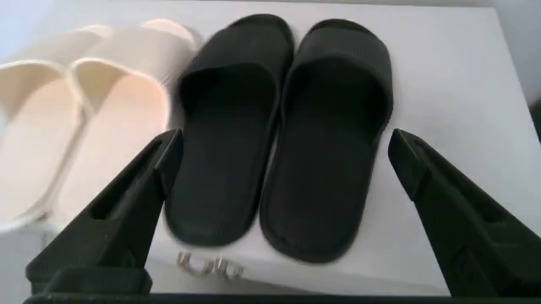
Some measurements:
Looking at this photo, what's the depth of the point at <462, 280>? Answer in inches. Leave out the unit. 3
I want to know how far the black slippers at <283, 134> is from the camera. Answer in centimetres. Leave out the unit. 28
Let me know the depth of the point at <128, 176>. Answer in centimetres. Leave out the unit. 9
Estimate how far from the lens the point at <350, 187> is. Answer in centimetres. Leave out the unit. 26
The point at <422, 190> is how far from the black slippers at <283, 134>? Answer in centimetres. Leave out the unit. 18
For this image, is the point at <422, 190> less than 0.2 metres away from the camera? Yes
